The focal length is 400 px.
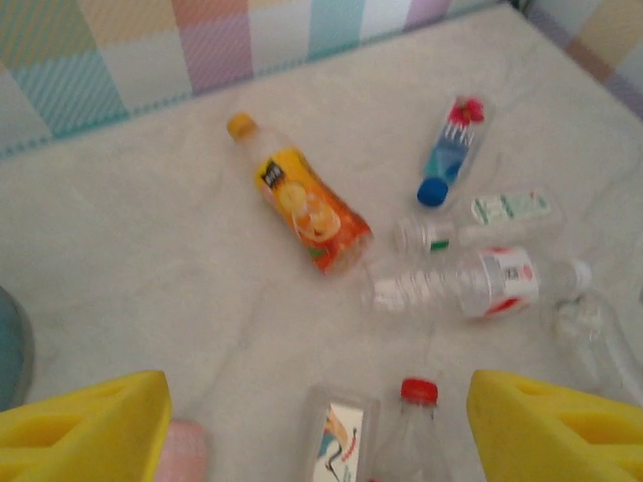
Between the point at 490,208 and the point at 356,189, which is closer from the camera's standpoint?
the point at 490,208

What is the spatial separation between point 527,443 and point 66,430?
3.22 inches

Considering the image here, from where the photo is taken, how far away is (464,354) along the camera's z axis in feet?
1.251

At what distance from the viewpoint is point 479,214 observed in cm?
38.8

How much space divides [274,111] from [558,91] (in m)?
0.415

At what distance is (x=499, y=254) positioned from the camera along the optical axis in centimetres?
36.5

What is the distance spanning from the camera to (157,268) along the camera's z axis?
1.290 feet

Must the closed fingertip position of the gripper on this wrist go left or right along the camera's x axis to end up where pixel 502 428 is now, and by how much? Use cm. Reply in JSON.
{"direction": "right", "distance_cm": 3.6}

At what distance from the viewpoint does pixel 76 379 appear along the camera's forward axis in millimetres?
341

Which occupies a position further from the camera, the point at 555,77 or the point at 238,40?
the point at 555,77

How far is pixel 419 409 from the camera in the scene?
12.58 inches

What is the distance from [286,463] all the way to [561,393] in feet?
0.993

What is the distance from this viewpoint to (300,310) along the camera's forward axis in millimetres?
387

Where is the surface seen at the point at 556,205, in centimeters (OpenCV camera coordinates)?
(23.9, -3.7, 39.0)

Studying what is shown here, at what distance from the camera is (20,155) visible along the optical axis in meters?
0.440

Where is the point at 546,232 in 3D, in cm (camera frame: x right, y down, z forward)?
(23.1, -1.0, 39.4)

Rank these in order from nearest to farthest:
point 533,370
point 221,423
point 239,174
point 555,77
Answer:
point 221,423, point 533,370, point 239,174, point 555,77

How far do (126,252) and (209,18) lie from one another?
0.284 metres

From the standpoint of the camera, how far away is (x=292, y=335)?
1.230 feet

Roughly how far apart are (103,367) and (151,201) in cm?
17.5

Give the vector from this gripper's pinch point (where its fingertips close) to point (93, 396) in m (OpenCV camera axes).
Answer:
(-0.044, -0.005, -0.016)

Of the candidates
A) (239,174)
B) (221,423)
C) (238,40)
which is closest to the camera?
(221,423)

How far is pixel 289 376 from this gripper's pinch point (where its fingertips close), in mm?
280

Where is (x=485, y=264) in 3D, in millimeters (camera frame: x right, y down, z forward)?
(155, 20, 358)

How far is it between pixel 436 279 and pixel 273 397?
184 millimetres

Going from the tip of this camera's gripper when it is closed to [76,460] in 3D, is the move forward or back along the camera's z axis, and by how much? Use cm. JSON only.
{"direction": "back", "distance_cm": 3.3}
